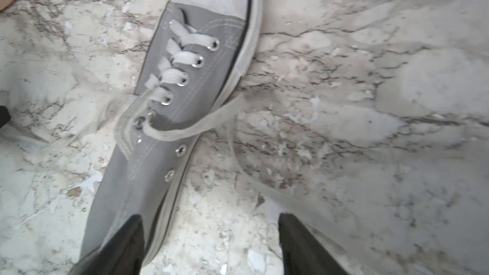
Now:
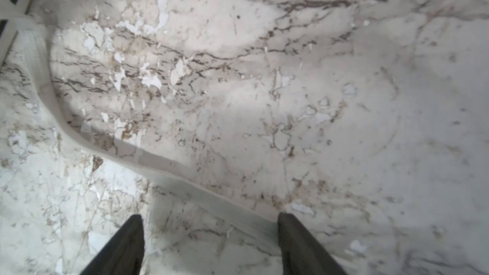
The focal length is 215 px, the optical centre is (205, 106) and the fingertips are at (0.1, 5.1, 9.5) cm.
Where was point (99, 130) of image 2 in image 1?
[264, 179]
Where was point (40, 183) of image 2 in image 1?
[219, 206]
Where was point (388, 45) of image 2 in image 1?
out of view
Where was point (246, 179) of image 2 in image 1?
[374, 236]
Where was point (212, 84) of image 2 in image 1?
[349, 163]
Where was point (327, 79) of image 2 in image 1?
[442, 174]
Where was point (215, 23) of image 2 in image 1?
[352, 123]
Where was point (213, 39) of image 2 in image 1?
[351, 133]
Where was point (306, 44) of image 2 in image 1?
[423, 146]
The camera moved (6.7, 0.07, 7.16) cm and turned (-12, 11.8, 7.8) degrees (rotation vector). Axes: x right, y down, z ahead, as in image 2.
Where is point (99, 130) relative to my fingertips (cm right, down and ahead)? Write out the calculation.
Match in image 1: (264, 179)
Lens distortion: small
With the camera's turn undone = (264, 179) rotated by (12, -11.8, -7.8) degrees = (222, 125)
Parallax in x = 222 - 99 = 123 px
Pixels from centre = 222 - 205 = 17 px
Depth = (focal length · move right - pixels from centre · move ahead) / parallax = (215 · 6.7 - 17 · 7.16) / 123 = (1440.5 - 121.72) / 123 = 1318.78 / 123 = 10.7 cm
Right of the camera = (x - centre x) · depth / focal length = (99 - 205) · 10.7 / 215 = -5.3 cm
Down from the camera = (y - centre y) · depth / focal length = (130 - 106) · 10.7 / 215 = 1.2 cm
From the fingertips = (right, down, depth) - fingertips = (-5.3, 1.2, 10.7) - (0.1, 5.1, 9.5) = (-5.4, -3.9, 1.2) cm
Between the fingers? no
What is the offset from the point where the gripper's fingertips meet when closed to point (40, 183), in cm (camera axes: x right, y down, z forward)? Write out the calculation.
Match in image 1: (219, 206)
Lens distortion: small
With the camera's turn undone = (219, 206) rotated by (12, -11.8, -7.8) degrees = (185, 156)
Parallax in x = 185 - 40 = 145 px
Pixels from centre = 185 - 205 = -20 px
Depth = (focal length · move right - pixels from centre · move ahead) / parallax = (215 · 6.7 - (-20) · 7.16) / 145 = (1440.5 - (-143.2)) / 145 = 1583.7 / 145 = 10.9 cm
Right of the camera ≈ -8.4 cm
Down from the camera ≈ 3.6 cm
From the fingertips = (right, down, depth) - fingertips = (-8.4, 3.6, 10.9) - (0.1, 5.1, 9.5) = (-8.5, -1.5, 1.4) cm
Between the fingers? no
